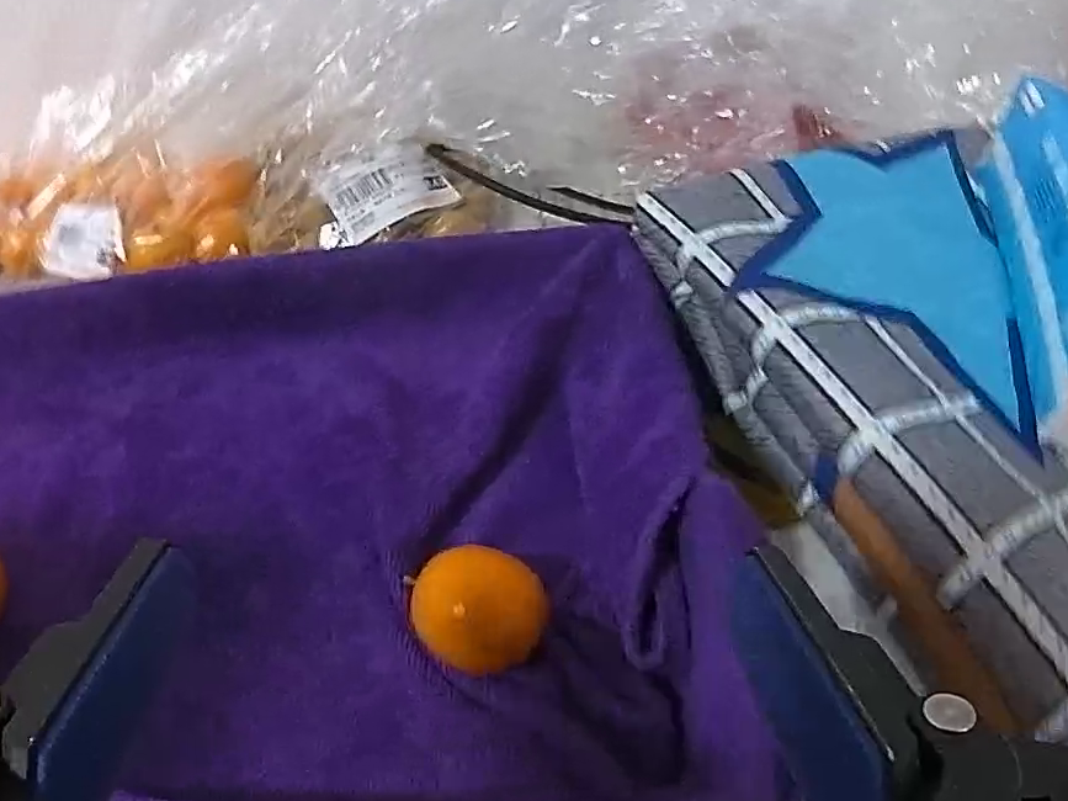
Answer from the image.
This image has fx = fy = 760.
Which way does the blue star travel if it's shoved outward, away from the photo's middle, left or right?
Right
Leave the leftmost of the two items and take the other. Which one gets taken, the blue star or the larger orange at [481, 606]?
The blue star
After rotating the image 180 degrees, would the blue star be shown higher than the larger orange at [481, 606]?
No
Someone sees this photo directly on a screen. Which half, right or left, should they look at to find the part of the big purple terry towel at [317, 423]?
Left
